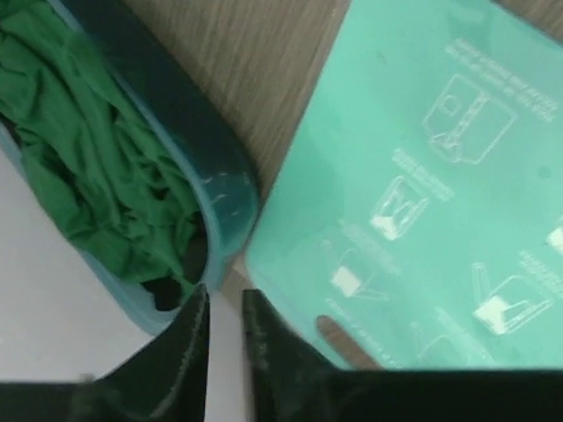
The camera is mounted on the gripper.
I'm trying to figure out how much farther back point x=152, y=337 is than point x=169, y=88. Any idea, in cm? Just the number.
13.0
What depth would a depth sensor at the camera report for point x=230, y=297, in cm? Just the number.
50.9
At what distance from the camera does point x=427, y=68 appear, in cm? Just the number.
26.8
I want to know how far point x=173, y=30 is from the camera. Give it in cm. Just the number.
38.8
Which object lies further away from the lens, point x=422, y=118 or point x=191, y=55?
point x=191, y=55
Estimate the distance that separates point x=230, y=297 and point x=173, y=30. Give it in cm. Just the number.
25.5
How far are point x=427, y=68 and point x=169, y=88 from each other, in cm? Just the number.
18.4
